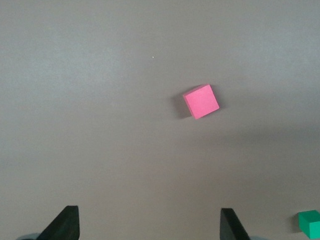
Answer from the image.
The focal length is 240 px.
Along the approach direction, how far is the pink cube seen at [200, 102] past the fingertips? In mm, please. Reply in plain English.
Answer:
The along-axis distance from the fingertips to the pink cube seen at [200, 102] works out to 381 millimetres.
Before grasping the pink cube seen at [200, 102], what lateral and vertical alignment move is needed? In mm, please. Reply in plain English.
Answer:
Getting the TCP in line with the pink cube seen at [200, 102] takes 89 millimetres to the right and 92 millimetres up.
